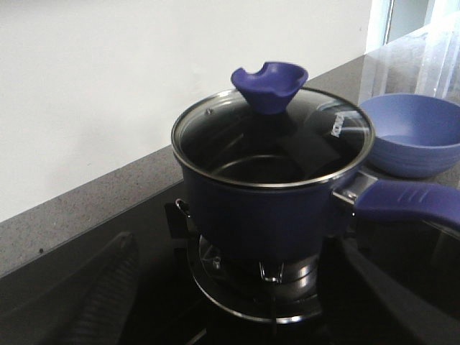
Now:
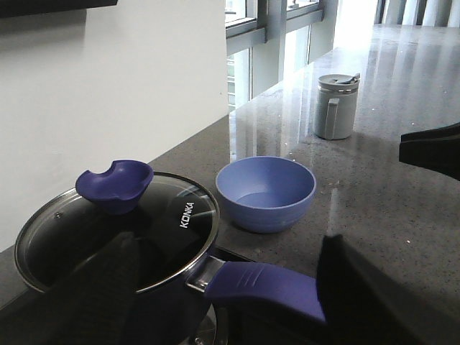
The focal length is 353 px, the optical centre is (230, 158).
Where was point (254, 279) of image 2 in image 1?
[421, 196]
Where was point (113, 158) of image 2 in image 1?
hidden
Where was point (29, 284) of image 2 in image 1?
[185, 163]
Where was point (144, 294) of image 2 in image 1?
[292, 190]
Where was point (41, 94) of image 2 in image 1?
[190, 7]
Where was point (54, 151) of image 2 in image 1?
[195, 68]
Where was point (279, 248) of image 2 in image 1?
hidden
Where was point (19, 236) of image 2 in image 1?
[174, 125]
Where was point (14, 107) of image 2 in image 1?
[166, 18]
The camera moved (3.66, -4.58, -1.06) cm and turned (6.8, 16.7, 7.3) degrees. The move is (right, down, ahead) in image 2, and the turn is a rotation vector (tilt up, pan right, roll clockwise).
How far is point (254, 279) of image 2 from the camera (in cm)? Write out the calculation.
Match in image 1: (421, 196)
Lens distortion: small
Corrected for the turn = (421, 196) rotated by (-6.8, -16.7, -7.3) degrees = (311, 217)
Disparity in y = 217 - 279 = -62 px
Pixels from centre = 217 - 158 = 59 px
Depth = (focal length × move down - pixels from centre × move ahead) / disparity = (353 × (-4.58) - 59 × (-1.06)) / (-62) = (-1616.74 - (-62.54)) / (-62) = -1554.2 / (-62) = 25.1 cm
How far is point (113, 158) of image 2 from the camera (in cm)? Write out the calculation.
Match in image 1: hidden, so can't triangulate
Depth ≈ 62.0 cm
